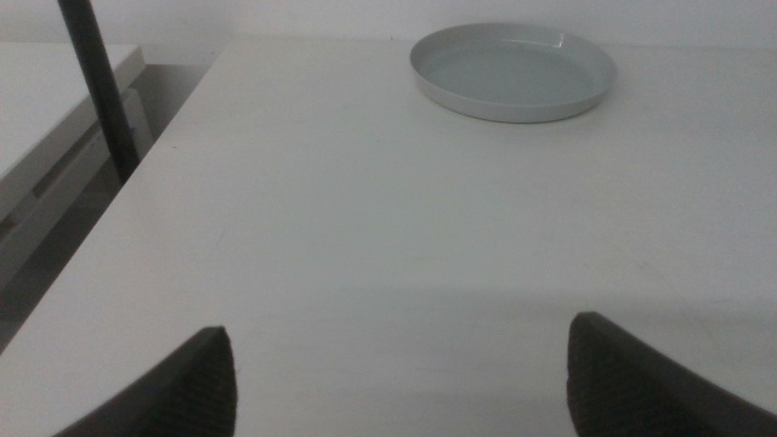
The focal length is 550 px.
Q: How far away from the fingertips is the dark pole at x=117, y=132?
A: ~13.9 inches
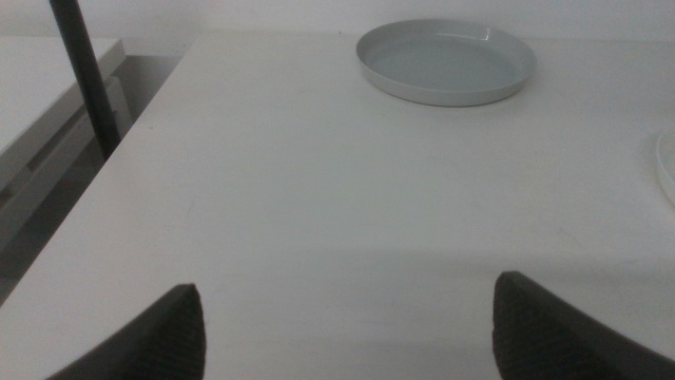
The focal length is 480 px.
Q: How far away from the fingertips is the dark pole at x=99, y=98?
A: ~13.8 inches
